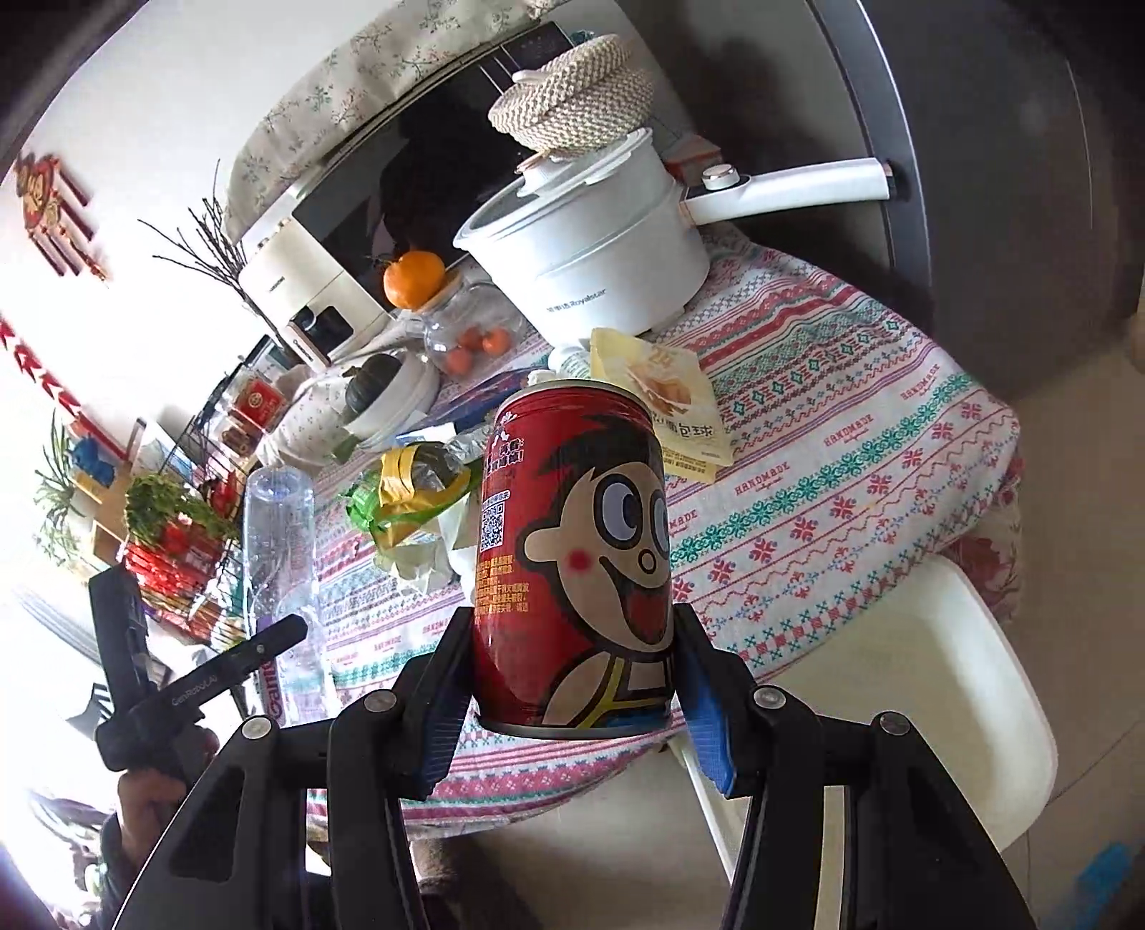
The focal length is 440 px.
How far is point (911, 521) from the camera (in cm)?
19.2
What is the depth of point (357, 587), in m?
0.460
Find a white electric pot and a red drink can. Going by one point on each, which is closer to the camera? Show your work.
White electric pot: pixel (594, 240), depth ≈ 32.7 cm
Red drink can: pixel (574, 576), depth ≈ 9.3 cm
Depths: 9.3 < 32.7
Answer: red drink can
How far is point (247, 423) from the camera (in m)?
0.759
